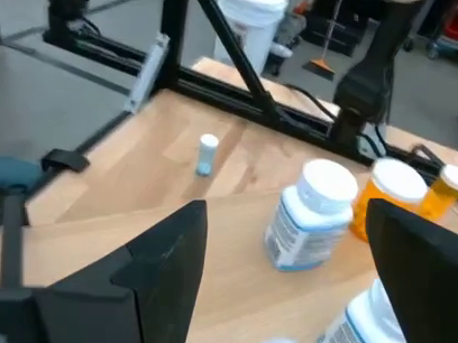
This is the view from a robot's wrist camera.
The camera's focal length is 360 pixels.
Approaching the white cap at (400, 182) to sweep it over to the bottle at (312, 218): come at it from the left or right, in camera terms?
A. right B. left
A. right
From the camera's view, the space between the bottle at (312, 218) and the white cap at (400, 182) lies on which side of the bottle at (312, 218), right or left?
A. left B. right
B. right
